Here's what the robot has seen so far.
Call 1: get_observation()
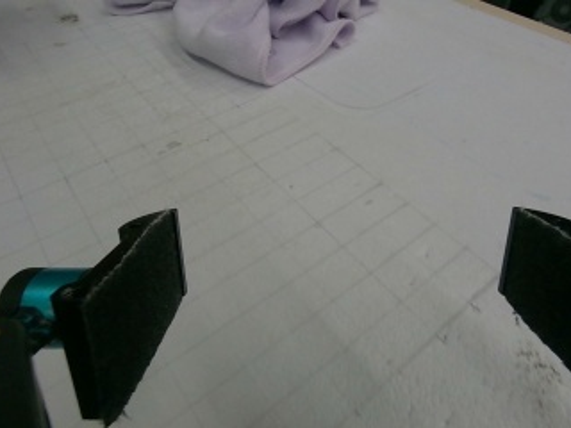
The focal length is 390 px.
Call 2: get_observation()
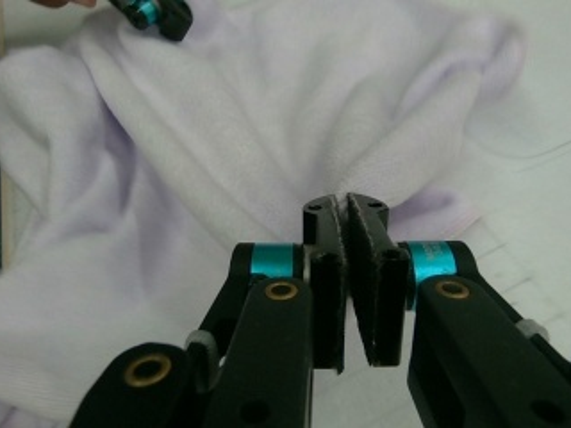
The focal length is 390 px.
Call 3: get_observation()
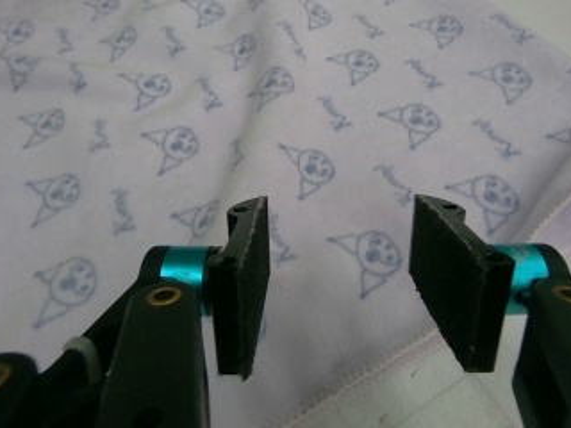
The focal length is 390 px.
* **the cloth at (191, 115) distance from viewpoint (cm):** 21.0
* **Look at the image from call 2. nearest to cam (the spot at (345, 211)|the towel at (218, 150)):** spot at (345, 211)
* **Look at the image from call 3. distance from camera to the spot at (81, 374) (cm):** 6.4
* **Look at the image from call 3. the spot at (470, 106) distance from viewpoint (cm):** 20.0
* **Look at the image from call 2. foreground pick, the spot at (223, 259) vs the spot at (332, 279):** spot at (332, 279)
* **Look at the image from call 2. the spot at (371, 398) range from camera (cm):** 16.1
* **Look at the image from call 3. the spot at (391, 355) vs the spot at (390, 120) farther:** spot at (390, 120)
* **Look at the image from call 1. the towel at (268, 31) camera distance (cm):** 29.3
